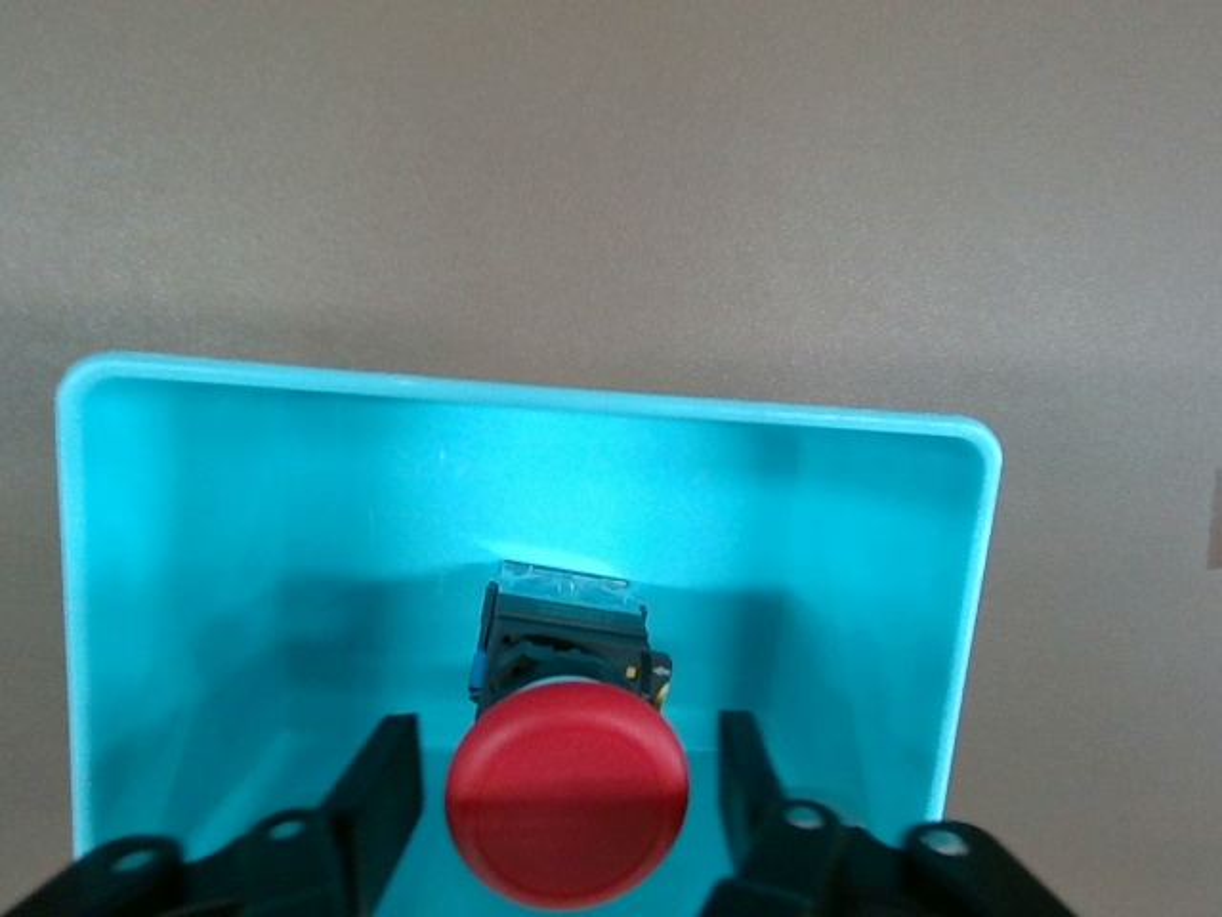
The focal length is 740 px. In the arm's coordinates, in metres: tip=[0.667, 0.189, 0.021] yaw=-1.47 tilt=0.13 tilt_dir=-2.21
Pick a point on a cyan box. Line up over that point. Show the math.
Cyan box: pixel (230, 554)
Spot straight below the gripper: (570, 746)
Error right in the picture ≈ -0.069 m
Error up in the picture ≈ 0.047 m
Picture right, in the arm's axes = (cos(yaw), sin(yaw)) = (cos(-1.47), sin(-1.47)) = (0.101, -0.995)
Picture up, in the arm's axes = (-sin(yaw), cos(yaw)) = (0.995, 0.101)
Move = error right × picture right + error up × picture up = -0.069 × (0.101, -0.995) + 0.047 × (0.995, 0.101) = (0.040, 0.073) m
New position = tip + move = (0.667, 0.189) + (0.040, 0.073) = (0.707, 0.262) m
Length of the move = √(0.040² + 0.073²) = 0.083 m
Lined up to begin with (within 0.02 m)? 0.083 ≥ 0.02, so no
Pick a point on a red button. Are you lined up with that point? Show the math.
Red button: pixel (568, 803)
Spot straight below the gripper: (570, 746)
Error right in the picture ≈ -0.001 m
Error up in the picture ≈ 0.019 m (measured parallel to the ground, though from here the point appears below the landing spot)
Picture right, in the arm's axes = (cos(yaw), sin(yaw)) = (cos(-1.47), sin(-1.47)) = (0.101, -0.995)
Picture up, in the arm's axes = (-sin(yaw), cos(yaw)) = (0.995, 0.101)
Move = error right × picture right + error up × picture up = -0.001 × (0.101, -0.995) + 0.019 × (0.995, 0.101) = (0.019, 0.003) m
New position = tip + move = (0.667, 0.189) + (0.019, 0.003) = (0.686, 0.192) m
Length of the move = √(0.019² + 0.003²) = 0.019 m
Lined up (within 0.02 m)? 0.019 < 0.02, so yes
